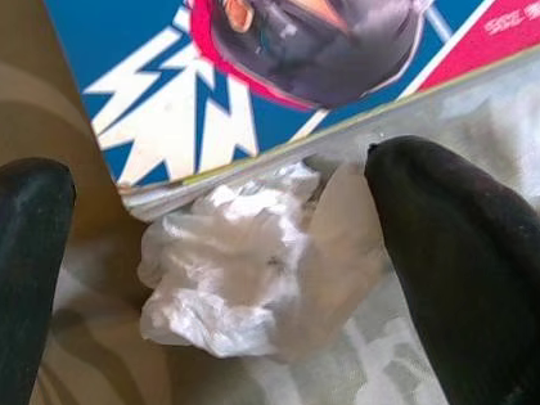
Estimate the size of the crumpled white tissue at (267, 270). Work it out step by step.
Actual span ≈ 4.6 cm
Opposite edges: (146, 300), (382, 242)
Apparent span = √((382 − 146)² + (300 − 242)²) = 243 px
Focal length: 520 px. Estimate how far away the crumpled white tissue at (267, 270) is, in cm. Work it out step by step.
Distance from the camera = focal length × actual span / apparent span = 520 × 4.6 / 243 = 9.8 cm
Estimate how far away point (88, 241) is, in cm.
11.4
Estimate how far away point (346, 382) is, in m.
0.10
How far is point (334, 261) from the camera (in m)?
0.10
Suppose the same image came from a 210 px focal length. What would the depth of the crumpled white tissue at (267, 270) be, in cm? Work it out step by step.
Distance from the camera = focal length × actual span / apparent span = 210 × 4.6 / 243 = 4.0 cm
